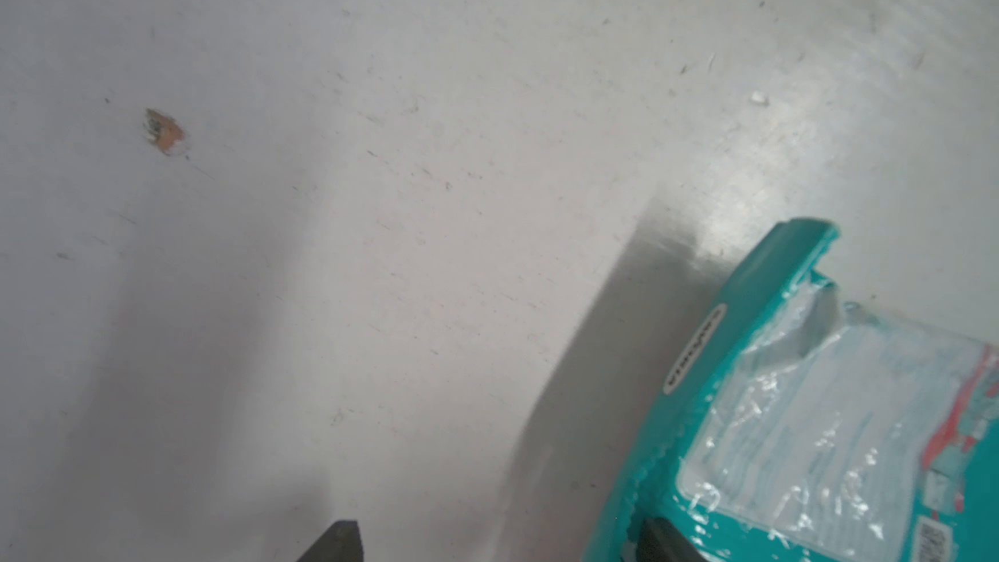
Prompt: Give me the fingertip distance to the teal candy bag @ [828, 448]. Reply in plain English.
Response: About 0.084 metres from the teal candy bag @ [828, 448].

